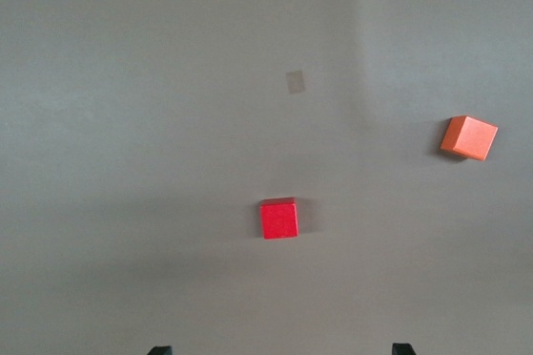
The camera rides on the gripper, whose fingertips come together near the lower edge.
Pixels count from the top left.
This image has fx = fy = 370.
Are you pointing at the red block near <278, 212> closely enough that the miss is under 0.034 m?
no
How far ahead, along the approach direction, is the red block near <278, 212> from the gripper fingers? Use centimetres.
approximately 35.3 cm
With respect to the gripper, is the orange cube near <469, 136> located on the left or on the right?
right
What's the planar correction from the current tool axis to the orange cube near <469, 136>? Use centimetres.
22.8 cm to the right, 13.4 cm up
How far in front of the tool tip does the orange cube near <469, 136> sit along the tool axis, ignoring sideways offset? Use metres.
approximately 0.348 m
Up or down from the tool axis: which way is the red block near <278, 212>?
up
